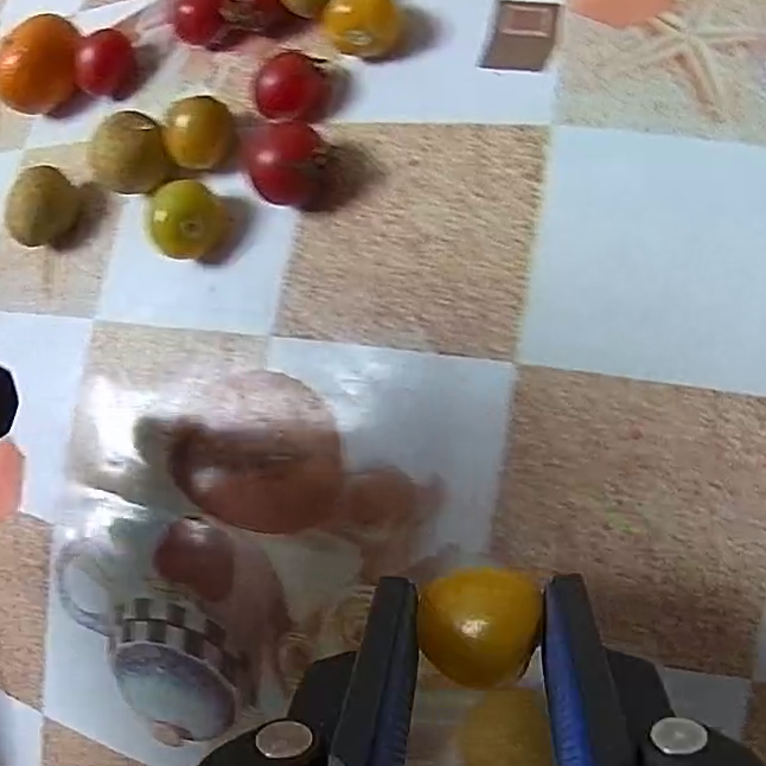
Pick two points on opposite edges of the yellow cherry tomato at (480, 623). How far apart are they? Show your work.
Actual size ≈ 2.0 cm
Opposite edges: (480, 567), (480, 687)
Size in pixels = 687 - 567 = 120 px
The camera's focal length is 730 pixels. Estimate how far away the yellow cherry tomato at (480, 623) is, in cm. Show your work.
Depth = focal length · actual size / size in pixels = 730 · 2.0 / 120 = 12.2 cm
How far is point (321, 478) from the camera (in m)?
0.18
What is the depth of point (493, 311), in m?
0.17
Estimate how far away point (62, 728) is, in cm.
18.8
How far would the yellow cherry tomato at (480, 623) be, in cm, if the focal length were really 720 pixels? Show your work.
Depth = focal length · actual size / size in pixels = 720 · 2.0 / 120 = 12.0 cm
